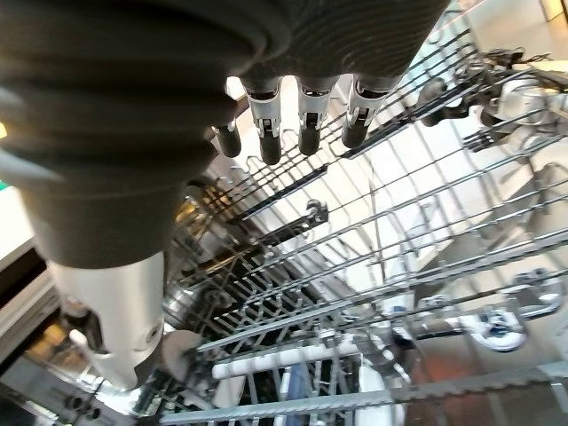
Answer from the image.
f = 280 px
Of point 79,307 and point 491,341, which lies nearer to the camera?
Comparing how far point 79,307 and point 491,341 are from the camera, the nearer is point 79,307.
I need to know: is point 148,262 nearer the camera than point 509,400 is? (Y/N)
Y
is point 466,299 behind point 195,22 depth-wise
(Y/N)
Y
